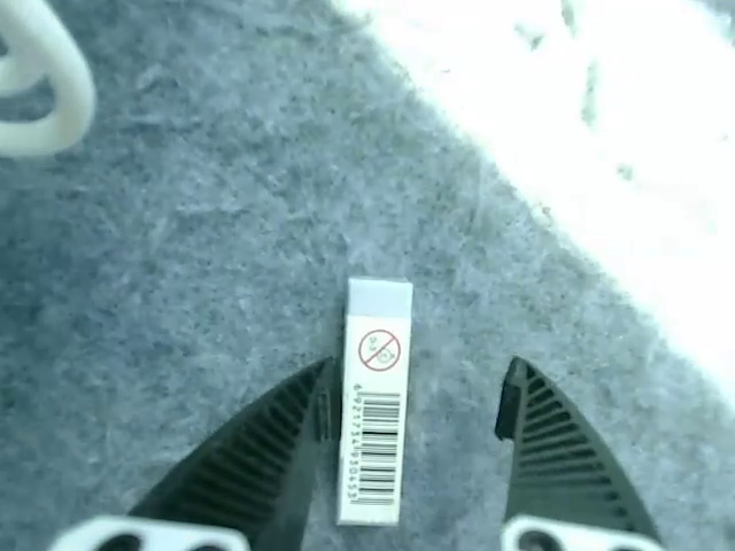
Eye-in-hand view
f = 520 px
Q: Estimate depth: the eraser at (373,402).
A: The eraser at (373,402) sits about 13.0 cm away.
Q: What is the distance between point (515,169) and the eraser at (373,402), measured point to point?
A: Somewhere around 7.2 cm.
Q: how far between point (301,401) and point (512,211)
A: That's roughly 7.5 cm.
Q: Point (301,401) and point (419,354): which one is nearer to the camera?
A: Point (301,401) is the nearer one.
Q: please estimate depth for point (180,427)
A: It's about 13.5 cm away.
